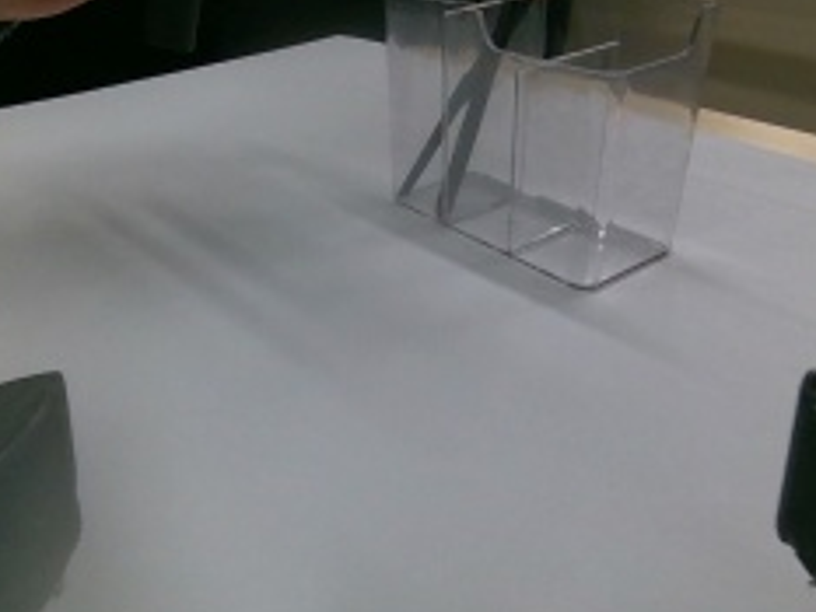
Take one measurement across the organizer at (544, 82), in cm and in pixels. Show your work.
Actual span ≈ 13.3 cm
Edge pixels: (390, 111), (689, 146)
Apparent span = √((689 − 390)² + (146 − 111)²) = 301 px
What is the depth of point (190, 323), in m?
0.300
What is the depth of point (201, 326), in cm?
29.8
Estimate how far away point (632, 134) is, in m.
0.273
